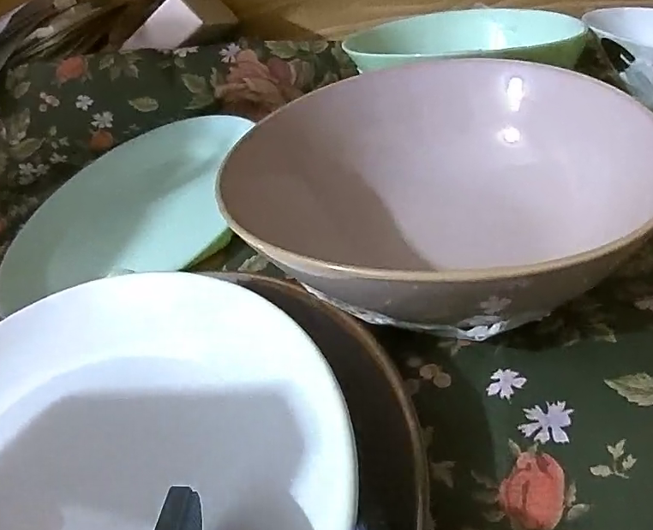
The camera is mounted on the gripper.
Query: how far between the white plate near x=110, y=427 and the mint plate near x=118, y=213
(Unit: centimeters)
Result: 20.3
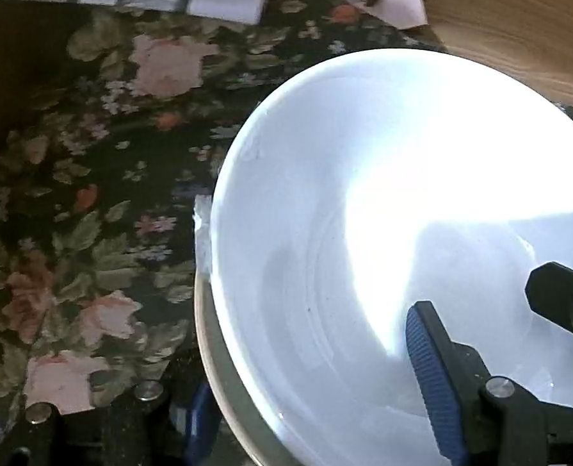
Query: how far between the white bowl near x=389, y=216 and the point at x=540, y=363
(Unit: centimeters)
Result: 8.0
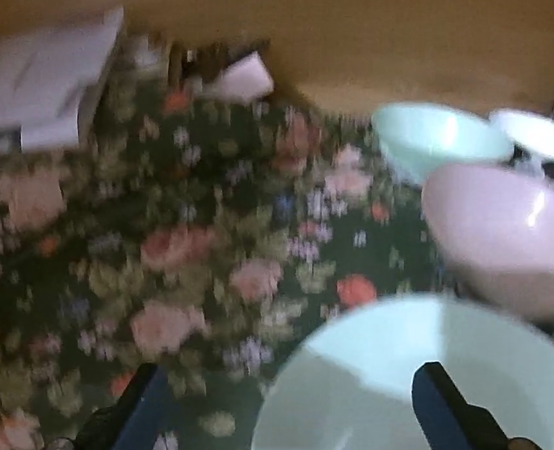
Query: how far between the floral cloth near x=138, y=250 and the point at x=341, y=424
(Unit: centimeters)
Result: 19.3
